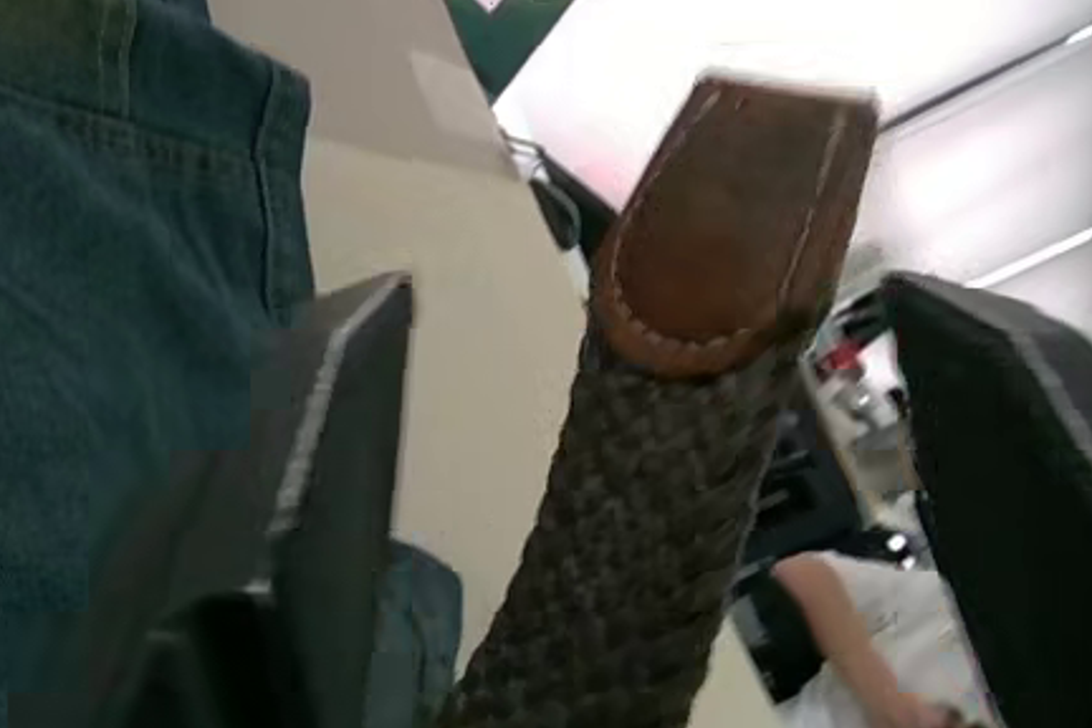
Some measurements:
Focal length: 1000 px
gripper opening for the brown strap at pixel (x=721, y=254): 2.1 centimeters
